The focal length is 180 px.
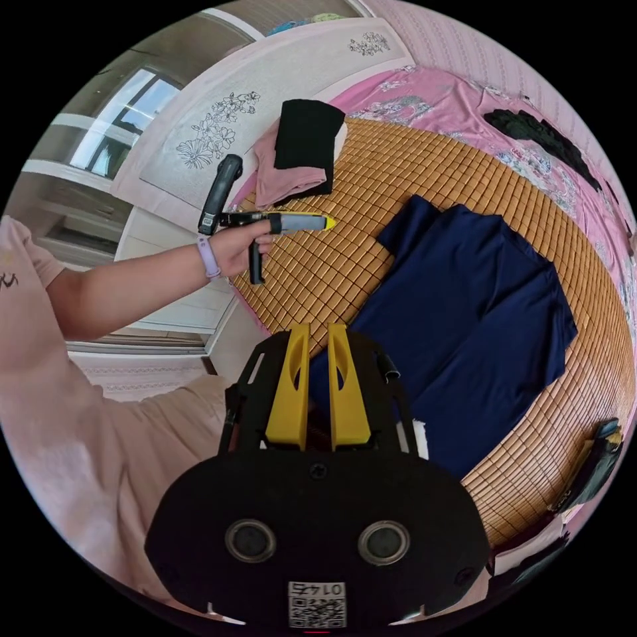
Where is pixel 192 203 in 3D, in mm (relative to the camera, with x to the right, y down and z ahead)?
(-559, -536, 599)

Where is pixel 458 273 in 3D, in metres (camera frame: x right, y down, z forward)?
(0.293, -0.110, 0.318)

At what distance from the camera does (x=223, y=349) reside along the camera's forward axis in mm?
1425

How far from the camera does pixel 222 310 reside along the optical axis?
54.81 inches

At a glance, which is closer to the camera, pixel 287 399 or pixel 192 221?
pixel 287 399

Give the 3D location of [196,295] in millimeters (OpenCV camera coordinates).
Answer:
(-842, -205, 1110)

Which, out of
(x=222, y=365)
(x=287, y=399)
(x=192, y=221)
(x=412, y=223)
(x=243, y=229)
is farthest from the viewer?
(x=222, y=365)

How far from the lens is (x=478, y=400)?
27.4cm

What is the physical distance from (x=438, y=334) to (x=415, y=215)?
0.273 metres

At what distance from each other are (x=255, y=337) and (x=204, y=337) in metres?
0.694

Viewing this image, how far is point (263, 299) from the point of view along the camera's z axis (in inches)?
21.60

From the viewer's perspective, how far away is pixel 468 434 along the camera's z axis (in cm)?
27.0

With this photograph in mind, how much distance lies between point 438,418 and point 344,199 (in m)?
0.597

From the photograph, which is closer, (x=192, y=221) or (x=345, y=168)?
(x=345, y=168)

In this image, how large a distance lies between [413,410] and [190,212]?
3.528ft

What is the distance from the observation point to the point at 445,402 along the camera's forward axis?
1.004 feet

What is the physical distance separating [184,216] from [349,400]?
0.980m

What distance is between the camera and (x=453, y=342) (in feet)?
1.030

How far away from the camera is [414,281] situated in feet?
1.170

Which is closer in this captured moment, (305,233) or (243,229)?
(243,229)

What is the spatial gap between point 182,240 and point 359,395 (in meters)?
1.191

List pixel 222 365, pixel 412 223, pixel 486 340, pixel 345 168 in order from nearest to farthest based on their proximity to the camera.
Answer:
pixel 486 340, pixel 412 223, pixel 345 168, pixel 222 365

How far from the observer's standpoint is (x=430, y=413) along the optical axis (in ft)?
1.039
